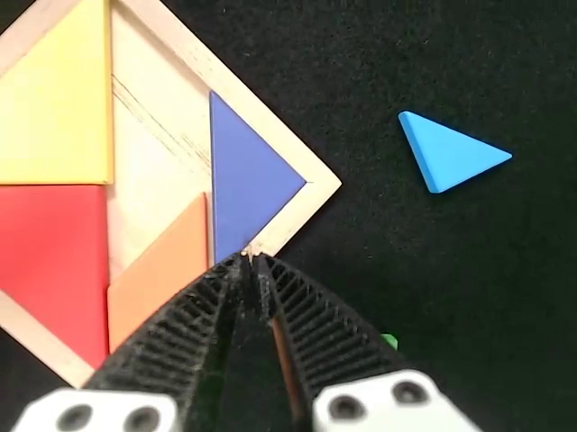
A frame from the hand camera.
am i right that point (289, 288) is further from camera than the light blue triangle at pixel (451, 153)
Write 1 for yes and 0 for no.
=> 0
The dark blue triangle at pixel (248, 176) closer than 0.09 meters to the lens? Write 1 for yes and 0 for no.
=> 0
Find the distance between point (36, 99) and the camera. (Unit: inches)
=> 5.4 inches
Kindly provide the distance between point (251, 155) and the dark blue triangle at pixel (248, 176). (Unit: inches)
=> 0.3 inches
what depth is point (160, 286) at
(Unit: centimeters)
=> 14.3 centimeters
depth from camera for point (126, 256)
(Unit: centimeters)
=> 14.8 centimeters
